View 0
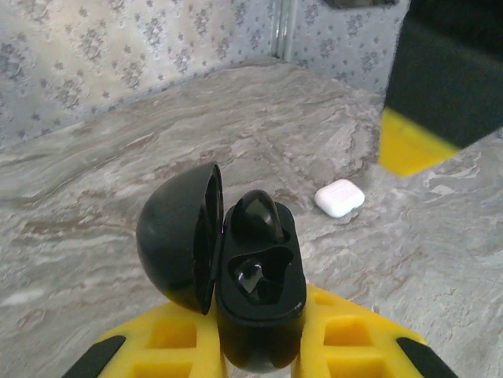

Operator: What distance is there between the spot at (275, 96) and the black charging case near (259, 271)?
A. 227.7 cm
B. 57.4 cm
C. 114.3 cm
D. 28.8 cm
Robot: B
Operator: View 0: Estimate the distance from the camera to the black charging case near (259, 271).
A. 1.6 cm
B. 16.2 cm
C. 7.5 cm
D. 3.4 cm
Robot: C
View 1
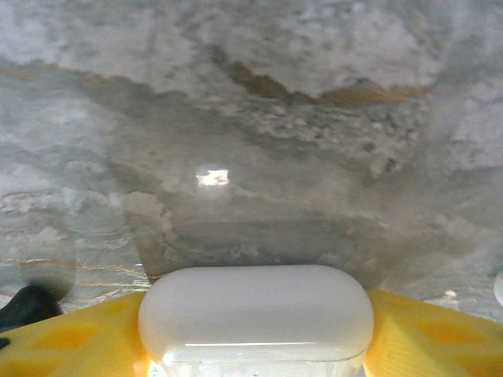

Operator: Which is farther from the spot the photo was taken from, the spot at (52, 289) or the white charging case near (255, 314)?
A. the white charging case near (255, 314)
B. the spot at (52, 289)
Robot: B
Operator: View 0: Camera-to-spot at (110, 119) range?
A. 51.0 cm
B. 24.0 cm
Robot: A
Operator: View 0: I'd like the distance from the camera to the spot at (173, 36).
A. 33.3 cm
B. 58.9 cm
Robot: B
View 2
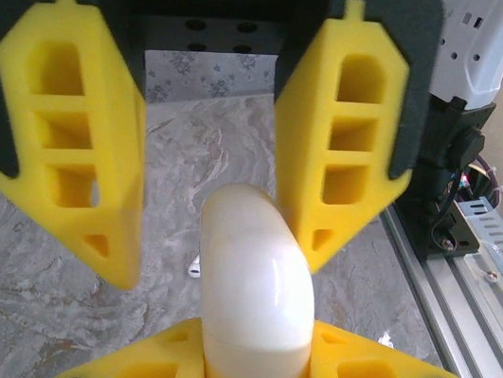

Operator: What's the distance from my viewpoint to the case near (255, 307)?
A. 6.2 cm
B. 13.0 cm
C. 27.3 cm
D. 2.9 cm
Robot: A
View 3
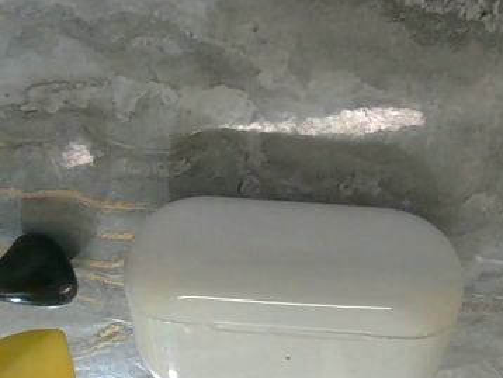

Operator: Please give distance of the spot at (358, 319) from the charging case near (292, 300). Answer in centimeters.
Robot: 1.1 cm.
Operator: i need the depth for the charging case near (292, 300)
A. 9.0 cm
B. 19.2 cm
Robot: A
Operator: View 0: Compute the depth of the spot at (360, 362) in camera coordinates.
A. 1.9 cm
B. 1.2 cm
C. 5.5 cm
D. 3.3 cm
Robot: C
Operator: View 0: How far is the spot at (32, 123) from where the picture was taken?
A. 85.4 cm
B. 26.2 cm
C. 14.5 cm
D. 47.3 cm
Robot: D
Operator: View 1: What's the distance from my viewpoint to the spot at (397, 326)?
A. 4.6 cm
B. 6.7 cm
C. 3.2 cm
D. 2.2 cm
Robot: B
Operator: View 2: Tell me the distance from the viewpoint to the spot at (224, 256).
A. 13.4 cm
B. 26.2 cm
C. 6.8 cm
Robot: C
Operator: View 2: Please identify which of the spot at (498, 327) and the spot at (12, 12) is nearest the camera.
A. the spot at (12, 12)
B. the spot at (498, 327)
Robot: A
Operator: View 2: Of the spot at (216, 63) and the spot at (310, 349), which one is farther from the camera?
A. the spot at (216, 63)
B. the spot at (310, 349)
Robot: A
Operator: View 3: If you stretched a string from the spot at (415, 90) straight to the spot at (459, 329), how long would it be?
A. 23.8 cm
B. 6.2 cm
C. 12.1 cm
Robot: B
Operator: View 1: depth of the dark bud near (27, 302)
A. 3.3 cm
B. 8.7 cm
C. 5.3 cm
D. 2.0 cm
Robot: B
